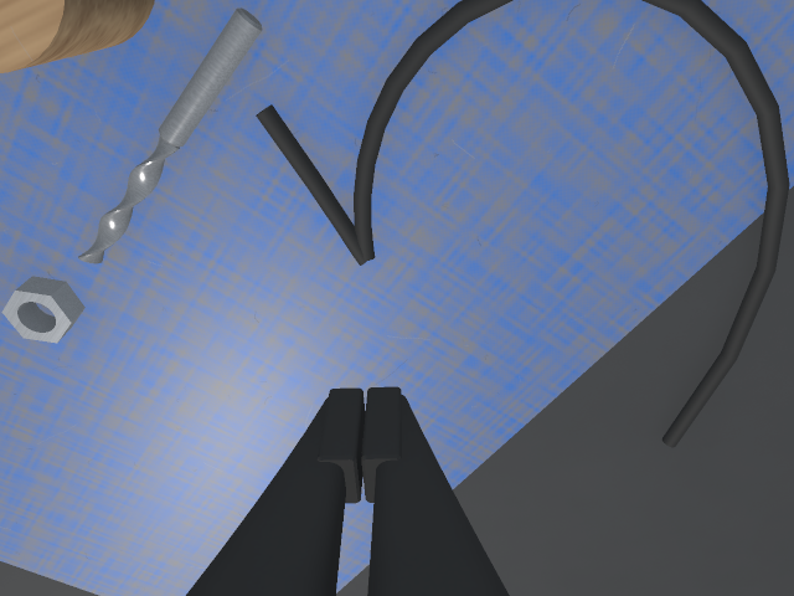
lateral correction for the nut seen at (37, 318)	left
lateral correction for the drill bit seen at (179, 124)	left
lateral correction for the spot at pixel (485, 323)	right
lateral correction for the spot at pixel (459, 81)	right
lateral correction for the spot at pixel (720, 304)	right
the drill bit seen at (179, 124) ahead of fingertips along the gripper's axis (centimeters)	7
